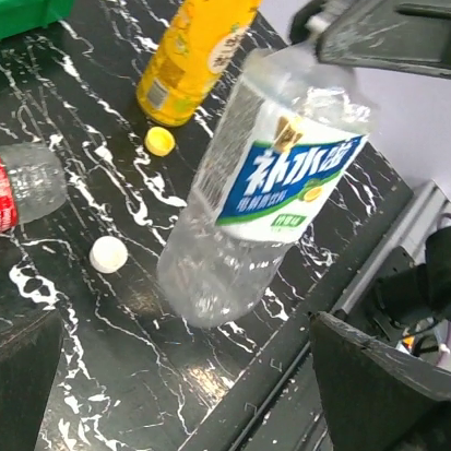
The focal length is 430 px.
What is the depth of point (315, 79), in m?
0.192
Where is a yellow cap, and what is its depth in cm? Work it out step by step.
Pixel: (158, 140)
Edge pixels: (145, 141), (174, 141)
Span in the image = 174 - 145 = 29 px
True span ≈ 3.2 cm
Depth = focal length × true span / span in the image = 430 × 3.2 / 29 = 47.4 cm
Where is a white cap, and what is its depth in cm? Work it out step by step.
Pixel: (107, 254)
Edge pixels: (94, 268), (121, 241)
Span in the image = √((121 - 94)² + (268 - 241)²) = 38 px
True span ≈ 3.4 cm
Depth = focal length × true span / span in the image = 430 × 3.4 / 38 = 38.5 cm
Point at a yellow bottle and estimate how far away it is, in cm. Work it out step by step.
Pixel: (200, 43)
Edge pixels: (164, 34), (224, 69)
Span in the image = √((224 - 164)² + (69 - 34)²) = 69 px
True span ≈ 6.8 cm
Depth = focal length × true span / span in the image = 430 × 6.8 / 69 = 42.4 cm
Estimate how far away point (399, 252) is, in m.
0.585
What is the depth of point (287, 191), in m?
0.215
